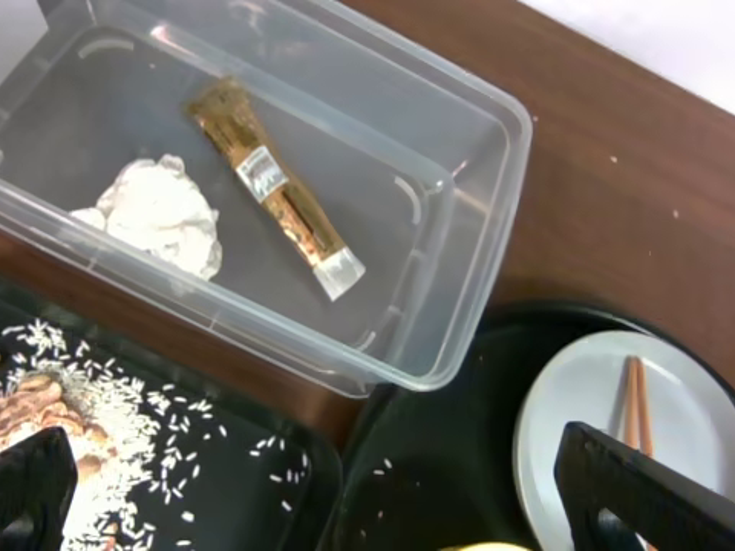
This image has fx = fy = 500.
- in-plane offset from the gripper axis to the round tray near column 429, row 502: 7.1 cm to the right and 19.7 cm down
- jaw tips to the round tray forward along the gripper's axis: 15.0 cm
